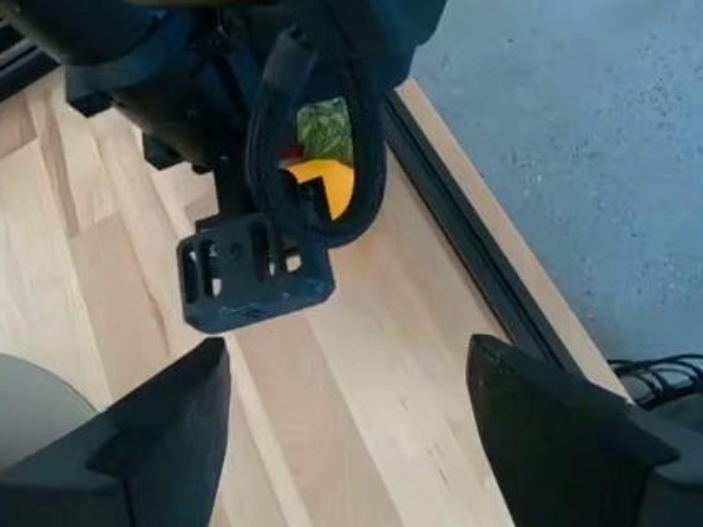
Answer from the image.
<question>camera to pixel (425, 133) distance pls</question>
<answer>Around 353 millimetres.</answer>
<question>I'd like to know the distance between pixel (188, 191) and pixel (425, 133).</question>
<answer>That's roughly 174 millimetres.</answer>
<question>From the camera's point of view, is pixel (688, 86) more than 700 millimetres away? True or false?</question>
<answer>True</answer>
<question>is pixel (586, 216) further away than 2000 millimetres from cam
True or false?</question>
<answer>False</answer>
